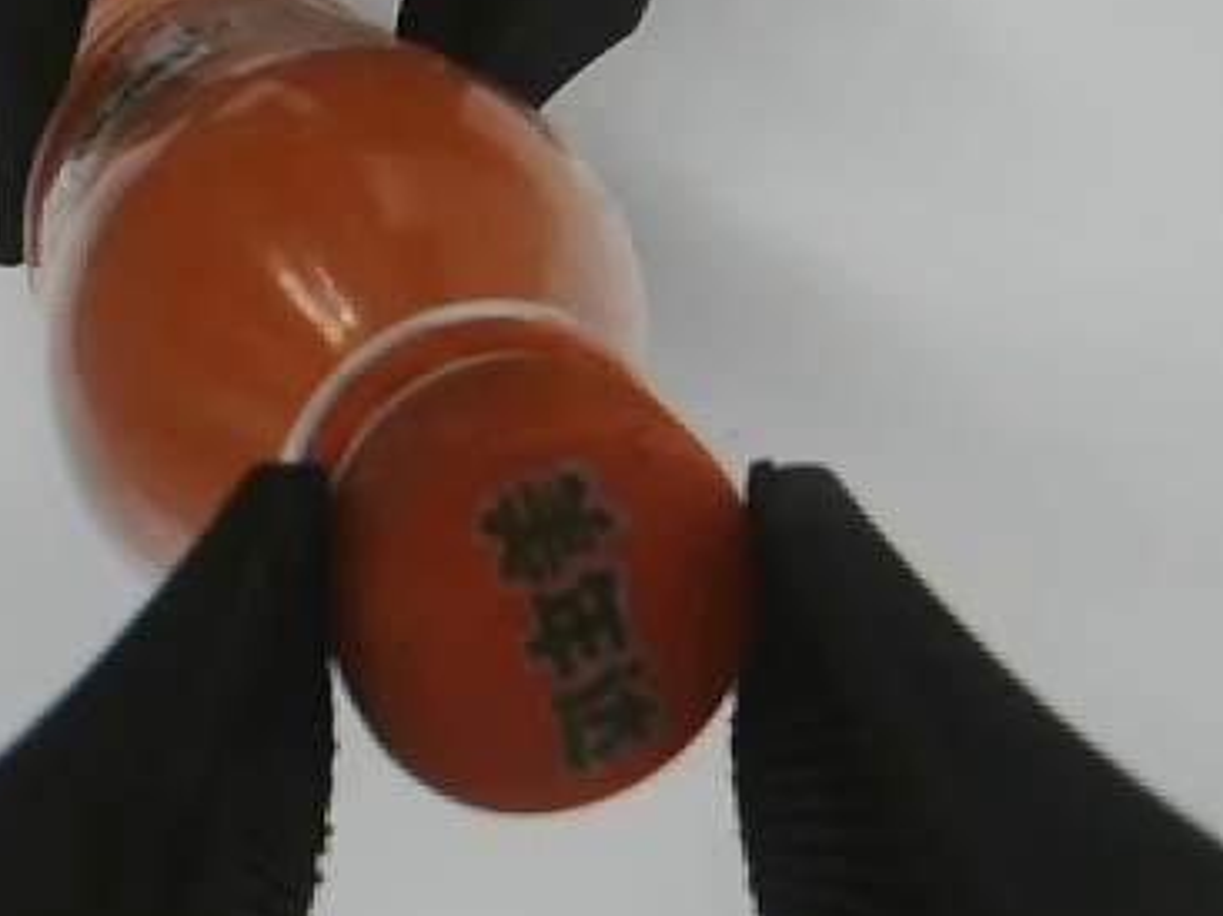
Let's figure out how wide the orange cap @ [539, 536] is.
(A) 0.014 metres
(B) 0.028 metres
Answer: B
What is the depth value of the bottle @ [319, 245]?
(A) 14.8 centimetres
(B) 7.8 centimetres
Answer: A
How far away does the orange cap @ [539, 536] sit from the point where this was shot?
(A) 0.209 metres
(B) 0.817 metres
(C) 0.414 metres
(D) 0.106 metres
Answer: D
